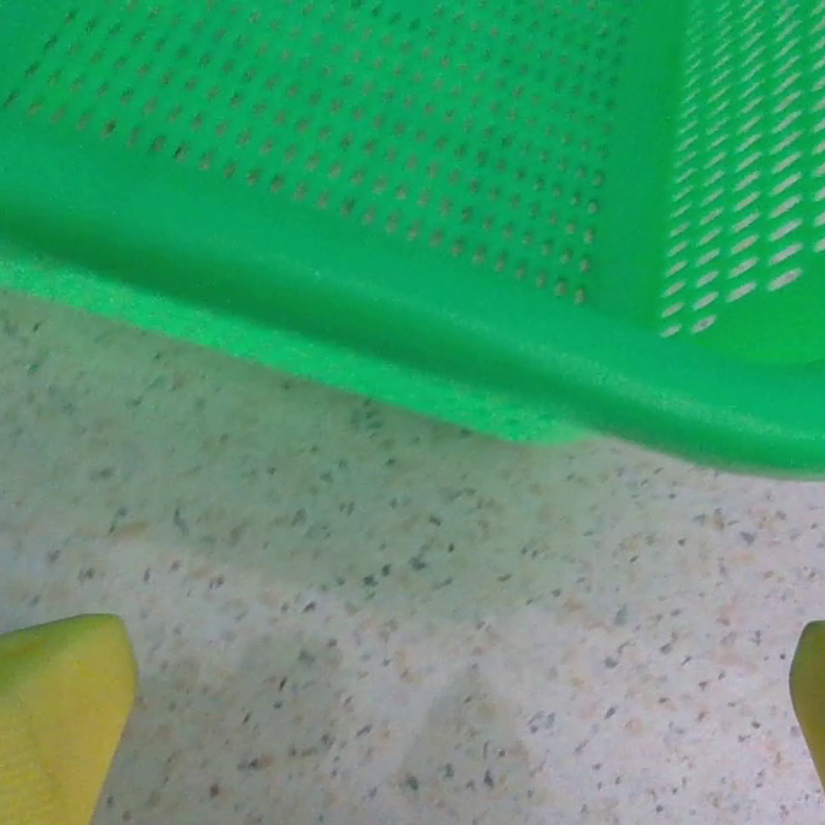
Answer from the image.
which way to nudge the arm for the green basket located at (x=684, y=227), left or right right
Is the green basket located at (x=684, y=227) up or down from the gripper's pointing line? up
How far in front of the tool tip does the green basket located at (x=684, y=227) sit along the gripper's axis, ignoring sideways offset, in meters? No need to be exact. 0.13
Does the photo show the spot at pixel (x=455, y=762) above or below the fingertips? below
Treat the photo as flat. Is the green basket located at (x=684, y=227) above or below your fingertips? above
